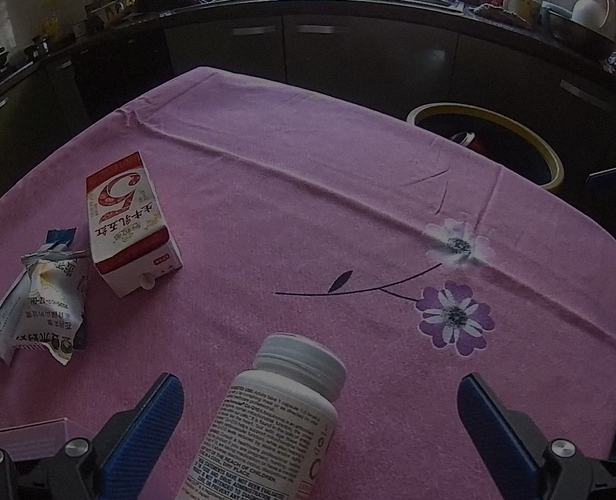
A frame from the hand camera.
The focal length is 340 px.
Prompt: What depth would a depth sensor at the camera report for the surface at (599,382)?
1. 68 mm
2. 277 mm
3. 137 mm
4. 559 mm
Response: 3. 137 mm

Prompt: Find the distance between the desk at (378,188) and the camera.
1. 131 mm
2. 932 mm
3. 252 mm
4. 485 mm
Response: 3. 252 mm

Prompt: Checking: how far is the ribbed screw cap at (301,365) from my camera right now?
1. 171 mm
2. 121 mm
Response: 2. 121 mm

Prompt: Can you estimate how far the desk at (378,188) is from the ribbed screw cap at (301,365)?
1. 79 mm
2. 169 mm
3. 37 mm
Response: 2. 169 mm

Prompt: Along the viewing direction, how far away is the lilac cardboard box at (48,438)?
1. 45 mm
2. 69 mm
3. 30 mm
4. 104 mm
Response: 2. 69 mm

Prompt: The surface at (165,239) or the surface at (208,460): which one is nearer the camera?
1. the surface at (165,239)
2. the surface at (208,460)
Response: 2. the surface at (208,460)

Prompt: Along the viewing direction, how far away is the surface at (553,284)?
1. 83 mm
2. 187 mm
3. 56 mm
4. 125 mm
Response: 2. 187 mm

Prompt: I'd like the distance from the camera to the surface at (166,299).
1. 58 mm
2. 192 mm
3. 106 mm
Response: 2. 192 mm

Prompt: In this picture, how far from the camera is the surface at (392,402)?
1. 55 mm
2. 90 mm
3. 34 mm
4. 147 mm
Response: 4. 147 mm

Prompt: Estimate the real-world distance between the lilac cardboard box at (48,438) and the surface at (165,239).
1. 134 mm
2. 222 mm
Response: 1. 134 mm

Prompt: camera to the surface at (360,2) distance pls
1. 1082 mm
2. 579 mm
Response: 2. 579 mm

